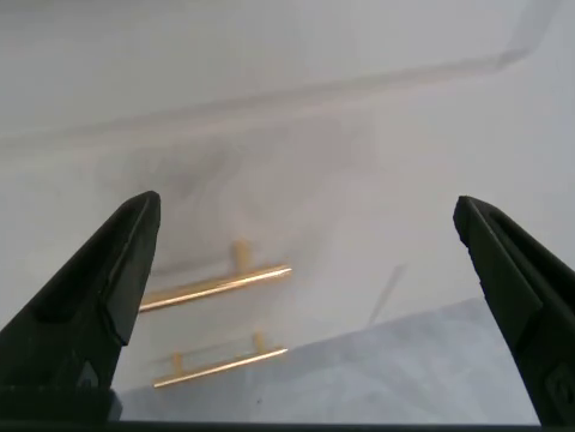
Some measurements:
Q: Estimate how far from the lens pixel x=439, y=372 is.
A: Roughly 63.3 cm
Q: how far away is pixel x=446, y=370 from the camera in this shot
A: Roughly 63.6 cm
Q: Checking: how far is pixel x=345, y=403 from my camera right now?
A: Roughly 61.0 cm
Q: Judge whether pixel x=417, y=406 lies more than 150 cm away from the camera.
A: No
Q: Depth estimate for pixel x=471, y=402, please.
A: Roughly 60.7 cm
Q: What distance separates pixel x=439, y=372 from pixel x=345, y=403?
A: Roughly 16.1 cm
